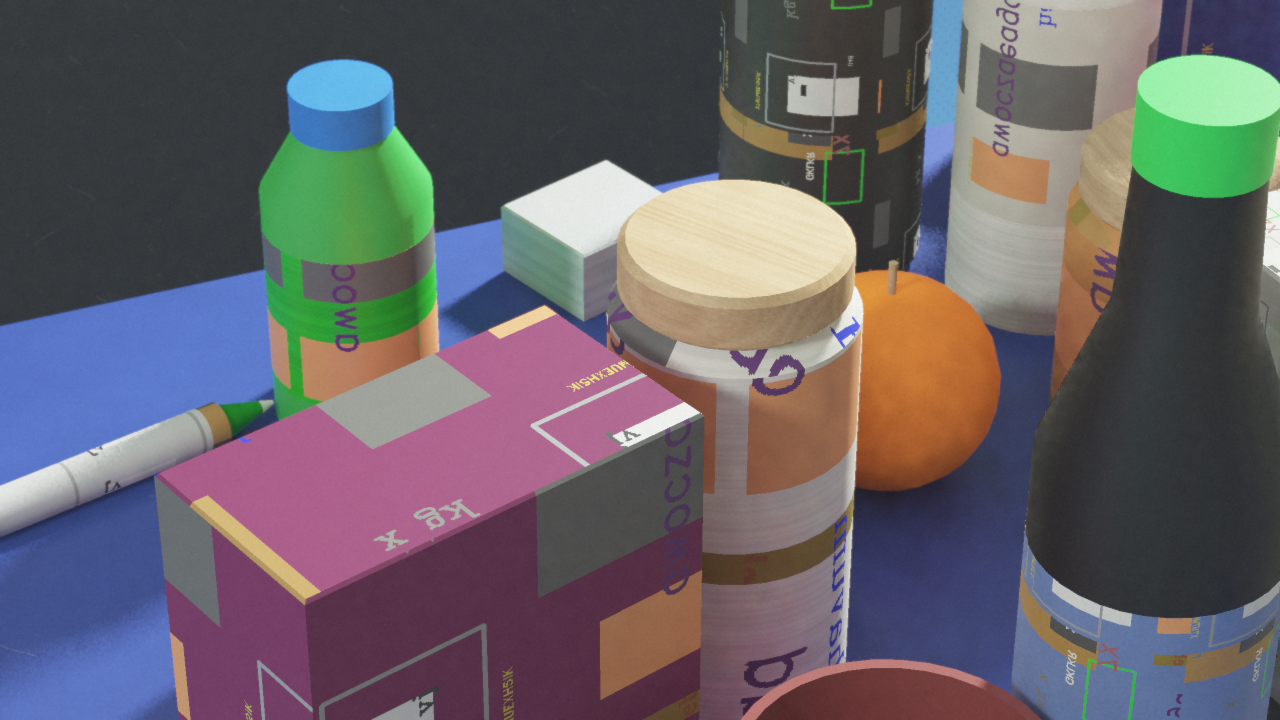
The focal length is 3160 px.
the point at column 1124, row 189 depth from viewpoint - 34.9 inches
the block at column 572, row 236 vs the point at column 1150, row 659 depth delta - 11.6 inches
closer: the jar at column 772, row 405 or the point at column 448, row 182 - The jar at column 772, row 405
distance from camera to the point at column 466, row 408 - 27.8 inches
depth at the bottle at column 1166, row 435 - 26.7 inches
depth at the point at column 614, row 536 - 27.7 inches
